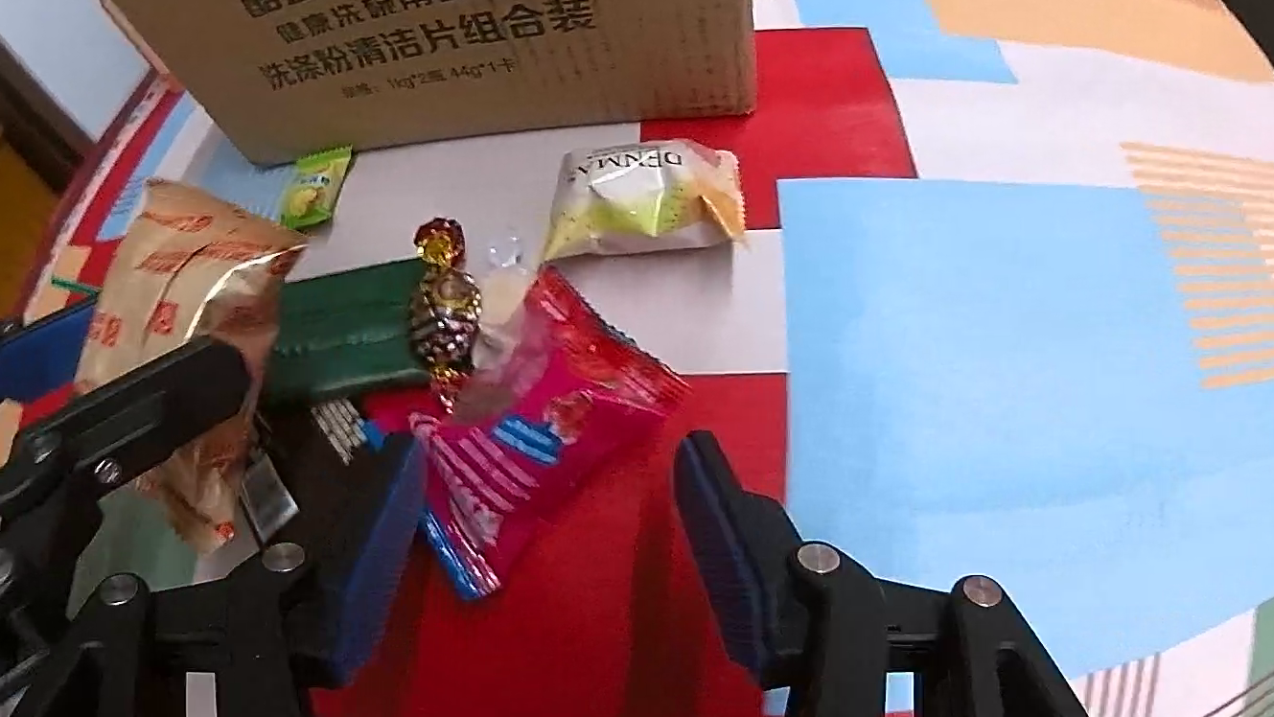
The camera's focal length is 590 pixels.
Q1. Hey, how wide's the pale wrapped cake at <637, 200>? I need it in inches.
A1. roughly 1.3 inches

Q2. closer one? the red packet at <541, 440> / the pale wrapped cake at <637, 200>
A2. The red packet is closest.

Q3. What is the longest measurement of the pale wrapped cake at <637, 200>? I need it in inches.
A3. Approximately 2.3 inches.

